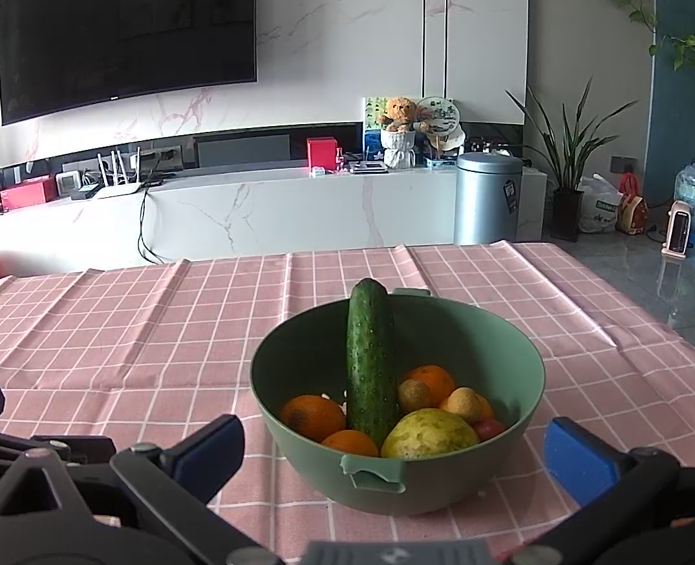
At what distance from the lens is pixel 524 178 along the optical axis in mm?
1886

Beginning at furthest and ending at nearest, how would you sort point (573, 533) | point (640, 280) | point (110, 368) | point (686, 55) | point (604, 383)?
point (686, 55)
point (640, 280)
point (110, 368)
point (604, 383)
point (573, 533)

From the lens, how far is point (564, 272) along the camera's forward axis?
2.122ft

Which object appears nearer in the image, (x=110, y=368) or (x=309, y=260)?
(x=110, y=368)

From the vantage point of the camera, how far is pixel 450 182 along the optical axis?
1.883 meters

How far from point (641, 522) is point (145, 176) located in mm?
2151

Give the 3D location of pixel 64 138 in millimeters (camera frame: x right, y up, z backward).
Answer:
(-1288, 657, -1855)

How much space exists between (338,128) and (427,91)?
417mm

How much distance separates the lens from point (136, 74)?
67.43 inches

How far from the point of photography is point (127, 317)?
56.4cm

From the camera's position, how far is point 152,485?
73 mm

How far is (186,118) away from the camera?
1.909 m

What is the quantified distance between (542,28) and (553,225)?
37.46 inches

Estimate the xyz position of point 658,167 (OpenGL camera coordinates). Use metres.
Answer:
(1.673, 0.656, -2.198)

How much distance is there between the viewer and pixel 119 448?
0.344m

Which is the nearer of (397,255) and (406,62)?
(397,255)

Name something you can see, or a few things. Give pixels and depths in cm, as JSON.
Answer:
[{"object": "wall-mounted TV", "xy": [126, 21], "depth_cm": 161.3}, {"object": "yellow-green pear", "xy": [428, 432], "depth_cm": 26.7}, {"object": "cucumber", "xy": [370, 361], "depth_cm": 34.0}, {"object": "white TV cabinet", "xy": [275, 219], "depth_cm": 186.8}, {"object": "pink checked tablecloth", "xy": [113, 335], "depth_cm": 52.2}, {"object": "grey bin", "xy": [488, 200], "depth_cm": 166.9}]

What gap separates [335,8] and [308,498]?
1962 mm
